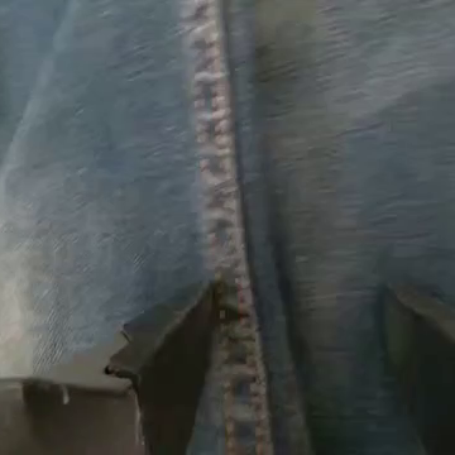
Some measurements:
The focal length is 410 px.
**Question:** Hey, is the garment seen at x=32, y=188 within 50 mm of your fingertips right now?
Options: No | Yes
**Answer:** No

